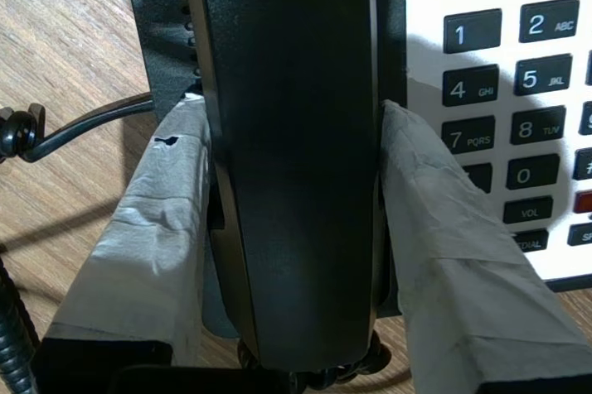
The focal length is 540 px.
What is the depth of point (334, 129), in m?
0.130
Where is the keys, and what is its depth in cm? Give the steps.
Location: (549, 71)
Opposite edges: (515, 79), (571, 70)
Size in the image = √((571 - 515)² + (79 - 70)²) = 57 px
True size ≈ 1.4 cm
Depth = focal length · true size / size in the image = 540 · 1.4 / 57 = 13.3 cm
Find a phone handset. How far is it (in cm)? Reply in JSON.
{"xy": [283, 46], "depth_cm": 12.2}
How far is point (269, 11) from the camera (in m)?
0.118
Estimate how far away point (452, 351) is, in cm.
8.4
